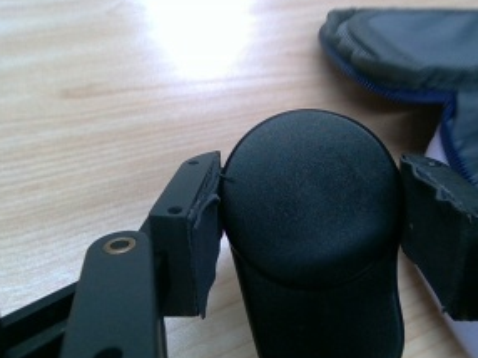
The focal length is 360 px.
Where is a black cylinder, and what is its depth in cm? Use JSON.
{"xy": [308, 226], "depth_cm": 8.3}
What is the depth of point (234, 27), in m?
0.209
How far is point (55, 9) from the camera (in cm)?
19.5
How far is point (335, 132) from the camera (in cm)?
9.0
